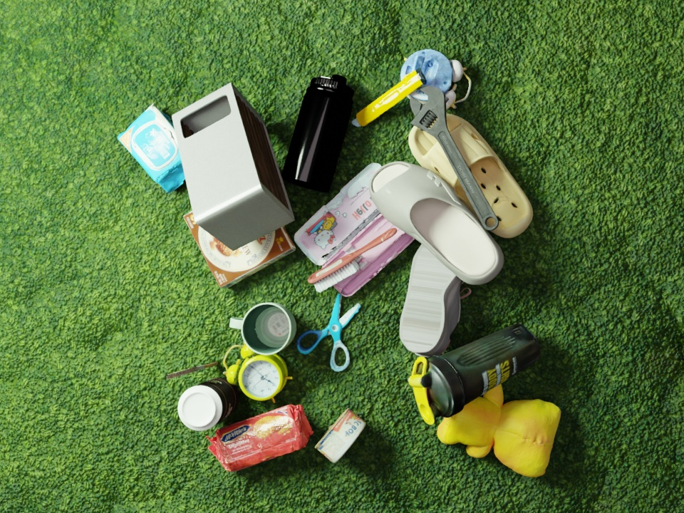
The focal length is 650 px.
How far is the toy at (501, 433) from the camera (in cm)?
106.9
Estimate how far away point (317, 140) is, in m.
1.074
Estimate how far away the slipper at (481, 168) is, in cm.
109.9
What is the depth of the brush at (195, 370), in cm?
108.1
